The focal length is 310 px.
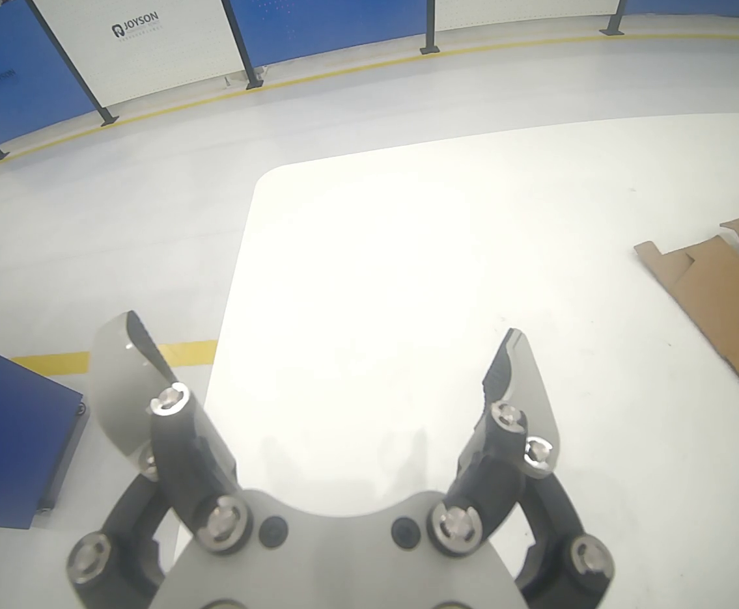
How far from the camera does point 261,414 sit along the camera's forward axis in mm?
283

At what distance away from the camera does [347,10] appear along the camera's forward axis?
2.307 metres

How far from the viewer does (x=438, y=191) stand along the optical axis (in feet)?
1.481

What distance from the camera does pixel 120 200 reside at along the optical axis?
1.873 metres

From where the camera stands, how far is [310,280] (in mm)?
378

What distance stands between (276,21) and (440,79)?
1.374m

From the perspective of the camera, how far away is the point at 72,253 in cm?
163.4

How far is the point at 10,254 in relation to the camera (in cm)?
172.1

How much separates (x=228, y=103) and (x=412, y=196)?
2.866 meters

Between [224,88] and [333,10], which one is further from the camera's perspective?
[224,88]

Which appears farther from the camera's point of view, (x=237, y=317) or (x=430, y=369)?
(x=237, y=317)

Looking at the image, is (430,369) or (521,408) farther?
(430,369)

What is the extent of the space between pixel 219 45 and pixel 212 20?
0.177m

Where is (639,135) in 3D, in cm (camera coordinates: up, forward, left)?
(26.1, 48.9, -41.6)

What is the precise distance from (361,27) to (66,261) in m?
2.680

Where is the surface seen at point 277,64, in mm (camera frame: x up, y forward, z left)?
(2171, 2749, 828)

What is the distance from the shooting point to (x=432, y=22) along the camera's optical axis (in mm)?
2341

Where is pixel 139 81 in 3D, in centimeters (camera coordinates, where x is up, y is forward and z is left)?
(202.5, 258.4, 206.5)

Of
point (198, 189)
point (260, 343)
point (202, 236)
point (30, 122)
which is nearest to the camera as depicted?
point (260, 343)

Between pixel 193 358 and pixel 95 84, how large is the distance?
3.209 metres

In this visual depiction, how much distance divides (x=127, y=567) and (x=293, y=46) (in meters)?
3.347

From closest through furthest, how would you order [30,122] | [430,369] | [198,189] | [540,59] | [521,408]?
[521,408], [430,369], [198,189], [540,59], [30,122]

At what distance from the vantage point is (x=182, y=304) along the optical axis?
4.315 ft
